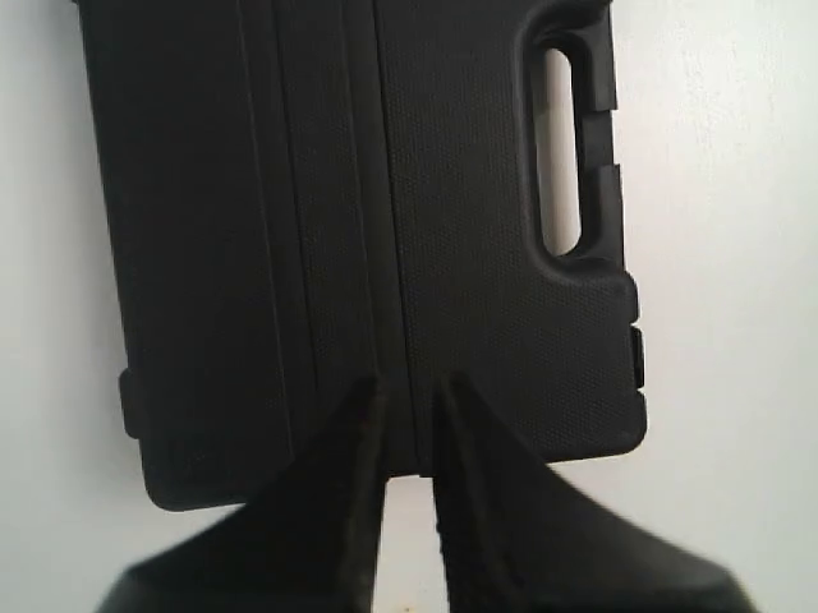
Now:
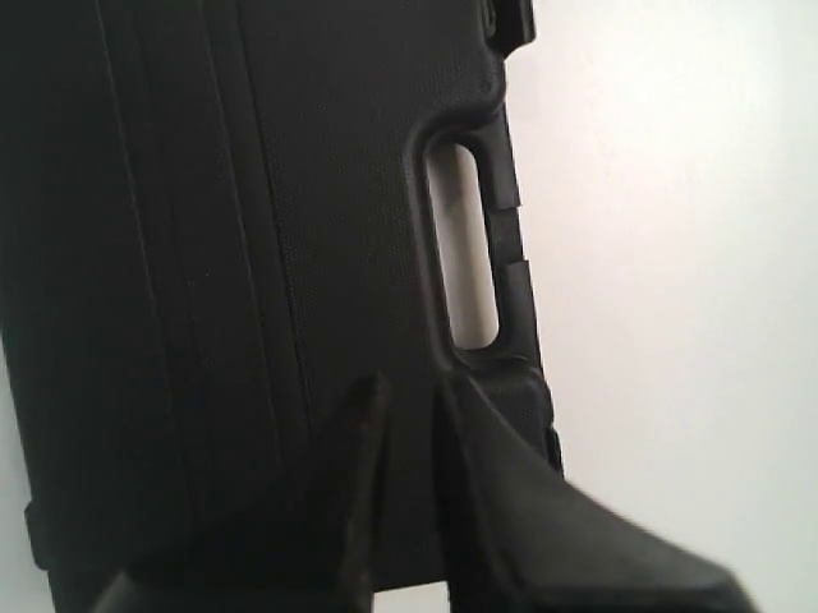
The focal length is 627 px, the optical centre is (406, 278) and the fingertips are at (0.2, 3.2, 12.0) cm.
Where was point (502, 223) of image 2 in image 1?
[595, 125]
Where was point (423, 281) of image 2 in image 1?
[523, 191]
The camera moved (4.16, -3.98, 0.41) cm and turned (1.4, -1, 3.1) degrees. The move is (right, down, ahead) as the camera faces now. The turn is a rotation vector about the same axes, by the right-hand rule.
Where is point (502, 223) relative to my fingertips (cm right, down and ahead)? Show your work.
Match in image 1: (595, 125)
Lens distortion: small
Without the rotation = (595, 125) rotated by (-1.4, 1, -3.1) degrees = (598, 130)
Shift in x = 598 - 502 = 96 px
Pixels from centre = 598 - 406 = 192 px
Depth = (focal length * move right - pixels from centre * move ahead) / shift = (627 * 4.16 - 192 * 0.41) / 96 = (2608.32 - 78.72) / 96 = 2529.6 / 96 = 26.3 cm
Right of the camera = (x - centre x) * depth / focal length = (502 - 406) * 26.3 / 627 = 4.0 cm
Down from the camera = (y - centre y) * depth / focal length = (223 - 278) * 26.3 / 627 = -2.3 cm
From the fingertips = (right, down, depth) - fingertips = (4.0, -2.3, 26.3) - (0.2, 3.2, 12.0) = (3.8, -5.5, 14.3) cm
Between the fingers? no
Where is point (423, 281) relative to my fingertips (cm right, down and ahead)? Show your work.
Match in image 1: (523, 191)
Lens distortion: small
Without the rotation = (523, 191) rotated by (-1.4, 1, -3.1) degrees = (529, 200)
Shift in x = 529 - 423 = 106 px
Pixels from centre = 529 - 406 = 123 px
Depth = (focal length * move right - pixels from centre * move ahead) / shift = (627 * 4.16 - 123 * 0.41) / 106 = (2608.32 - 50.43) / 106 = 2557.89 / 106 = 24.1 cm
Right of the camera = (x - centre x) * depth / focal length = (423 - 406) * 24.1 / 627 = 0.7 cm
Down from the camera = (y - centre y) * depth / focal length = (281 - 278) * 24.1 / 627 = 0.1 cm
From the fingertips = (right, down, depth) - fingertips = (0.7, 0.1, 24.1) - (0.2, 3.2, 12.0) = (0.5, -3.1, 12.1) cm
Between the fingers? no
